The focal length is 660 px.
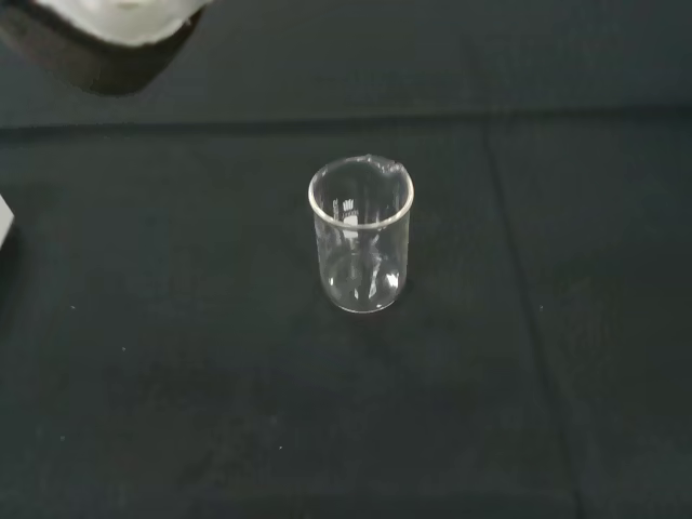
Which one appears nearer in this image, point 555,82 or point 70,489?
point 70,489

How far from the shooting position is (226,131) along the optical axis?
59.6 cm

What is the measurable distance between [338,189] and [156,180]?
0.197m

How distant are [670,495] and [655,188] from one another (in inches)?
10.35

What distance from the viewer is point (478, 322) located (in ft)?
1.528

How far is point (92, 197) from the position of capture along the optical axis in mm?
543

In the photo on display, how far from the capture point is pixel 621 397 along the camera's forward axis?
1.408ft

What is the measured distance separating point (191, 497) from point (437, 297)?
0.212m

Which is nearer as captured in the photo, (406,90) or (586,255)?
(586,255)

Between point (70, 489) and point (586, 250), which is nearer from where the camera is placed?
point (70, 489)

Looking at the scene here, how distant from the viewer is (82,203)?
21.18 inches

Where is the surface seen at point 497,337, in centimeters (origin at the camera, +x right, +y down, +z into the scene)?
(10.3, 5.4, 45.8)

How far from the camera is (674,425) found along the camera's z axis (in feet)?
1.368

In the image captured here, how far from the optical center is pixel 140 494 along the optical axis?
38.9cm

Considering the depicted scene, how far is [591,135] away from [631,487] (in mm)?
321

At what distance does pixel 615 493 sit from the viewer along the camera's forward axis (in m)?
0.390

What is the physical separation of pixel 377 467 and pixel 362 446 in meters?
0.016

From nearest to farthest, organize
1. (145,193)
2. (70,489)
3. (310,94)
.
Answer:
(70,489) < (145,193) < (310,94)

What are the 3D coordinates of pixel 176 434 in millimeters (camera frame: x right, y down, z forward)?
(-107, 108, 412)

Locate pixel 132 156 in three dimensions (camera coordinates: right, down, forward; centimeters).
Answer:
(-18.7, -9.0, 57.5)

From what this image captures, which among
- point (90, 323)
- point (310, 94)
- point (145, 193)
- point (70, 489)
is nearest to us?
point (70, 489)

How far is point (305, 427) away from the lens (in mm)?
415

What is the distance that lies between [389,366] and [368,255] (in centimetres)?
7.8
